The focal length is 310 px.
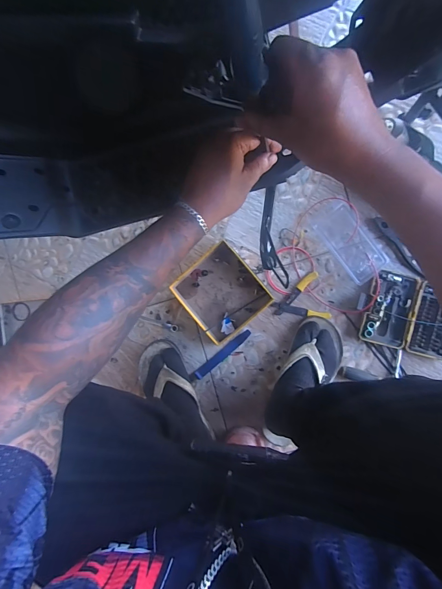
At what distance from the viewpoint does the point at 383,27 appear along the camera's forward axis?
11.51 inches

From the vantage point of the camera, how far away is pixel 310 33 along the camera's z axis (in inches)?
15.08

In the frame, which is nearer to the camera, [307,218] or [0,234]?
[0,234]

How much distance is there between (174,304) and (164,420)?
28.1 centimetres

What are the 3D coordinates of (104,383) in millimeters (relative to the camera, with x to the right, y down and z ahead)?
(-275, 211, 745)

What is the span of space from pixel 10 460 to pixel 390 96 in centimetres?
49.3

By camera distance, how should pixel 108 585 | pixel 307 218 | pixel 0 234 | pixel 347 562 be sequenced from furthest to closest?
pixel 307 218
pixel 0 234
pixel 108 585
pixel 347 562

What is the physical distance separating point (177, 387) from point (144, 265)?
43.0cm

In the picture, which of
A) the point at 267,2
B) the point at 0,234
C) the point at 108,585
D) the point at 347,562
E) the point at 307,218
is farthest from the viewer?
the point at 307,218

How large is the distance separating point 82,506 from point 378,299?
61.9 centimetres

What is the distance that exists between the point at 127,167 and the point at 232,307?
372 millimetres

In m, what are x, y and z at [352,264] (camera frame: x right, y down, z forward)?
(0.295, -0.068, 0.707)

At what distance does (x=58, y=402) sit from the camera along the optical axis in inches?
10.71

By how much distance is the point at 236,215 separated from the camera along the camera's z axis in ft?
2.334

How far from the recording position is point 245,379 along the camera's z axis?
2.333 ft

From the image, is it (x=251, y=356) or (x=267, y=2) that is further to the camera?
(x=251, y=356)

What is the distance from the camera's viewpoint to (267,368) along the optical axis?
0.705 metres

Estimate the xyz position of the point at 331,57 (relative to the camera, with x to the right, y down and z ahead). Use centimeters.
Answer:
(8.0, -17.3, 23.0)

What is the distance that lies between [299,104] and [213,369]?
56.8 centimetres

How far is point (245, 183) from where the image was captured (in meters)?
0.346

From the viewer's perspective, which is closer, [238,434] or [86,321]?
[86,321]

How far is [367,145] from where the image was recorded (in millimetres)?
242

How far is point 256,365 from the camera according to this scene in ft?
2.323
